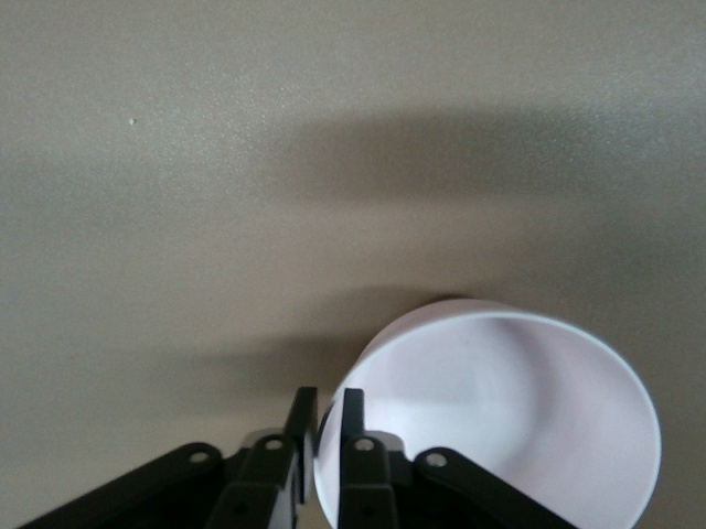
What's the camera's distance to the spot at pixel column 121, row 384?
18.6 cm
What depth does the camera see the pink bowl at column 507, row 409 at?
18.5 cm
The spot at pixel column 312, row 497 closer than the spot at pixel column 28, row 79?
no
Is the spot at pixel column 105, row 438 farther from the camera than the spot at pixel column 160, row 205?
yes
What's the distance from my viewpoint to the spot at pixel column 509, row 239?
16.7 cm
